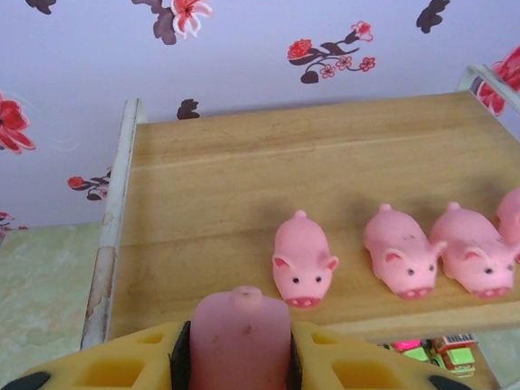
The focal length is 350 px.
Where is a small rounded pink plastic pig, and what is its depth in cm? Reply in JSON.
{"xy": [306, 264], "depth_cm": 17.5}
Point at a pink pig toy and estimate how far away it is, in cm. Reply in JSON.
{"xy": [405, 259], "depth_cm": 17.3}
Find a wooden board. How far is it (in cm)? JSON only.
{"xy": [216, 183], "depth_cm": 25.0}
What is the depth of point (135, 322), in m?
0.187
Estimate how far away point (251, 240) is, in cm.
21.7
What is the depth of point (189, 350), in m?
0.085
